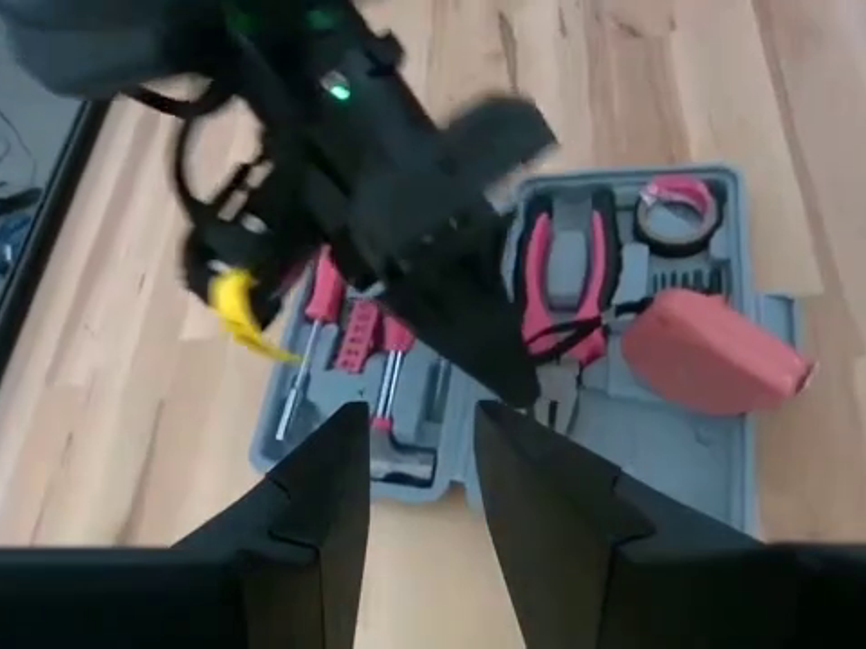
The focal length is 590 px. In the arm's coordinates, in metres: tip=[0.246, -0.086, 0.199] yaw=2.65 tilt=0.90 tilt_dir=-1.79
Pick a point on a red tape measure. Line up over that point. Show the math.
Red tape measure: at (717, 352)
Spot straight below the gripper: (526, 568)
Gap right in the image ≈ 0.092 m
Gap up in the image ≈ 0.073 m
Image right, in the arm's axes = (cos(yaw), sin(yaw)) = (cos(2.65), sin(2.65)) = (-0.882, 0.472)
Image up, in the arm's axes = (-sin(yaw), cos(yaw)) = (-0.472, -0.882)
Move = gap right × image right + gap up × image up = 0.092 × (-0.882, 0.472) + 0.073 × (-0.472, -0.882) = (-0.116, -0.021) m
Goal = tip + move = (0.246, -0.086) + (-0.116, -0.021) = (0.130, -0.107) m
Distance to move = √((-0.116)² + (-0.021)²) = 0.118 m
Already lined up (within 0.02 m)? 0.118 ≥ 0.02, so no
